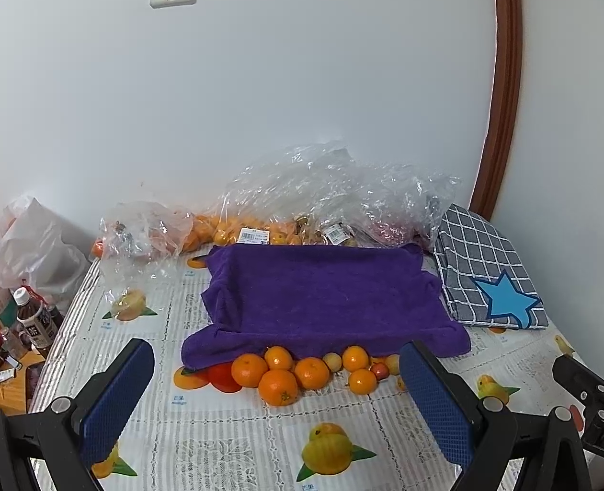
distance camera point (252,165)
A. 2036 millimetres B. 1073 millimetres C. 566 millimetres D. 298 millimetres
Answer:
C
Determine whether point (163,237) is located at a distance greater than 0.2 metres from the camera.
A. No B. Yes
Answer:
B
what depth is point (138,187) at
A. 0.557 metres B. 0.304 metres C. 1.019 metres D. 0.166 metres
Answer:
A
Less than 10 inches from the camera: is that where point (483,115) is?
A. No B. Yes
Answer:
A
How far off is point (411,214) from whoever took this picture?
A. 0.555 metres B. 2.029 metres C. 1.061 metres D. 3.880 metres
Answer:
A
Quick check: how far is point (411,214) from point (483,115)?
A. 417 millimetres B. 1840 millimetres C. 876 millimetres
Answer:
A
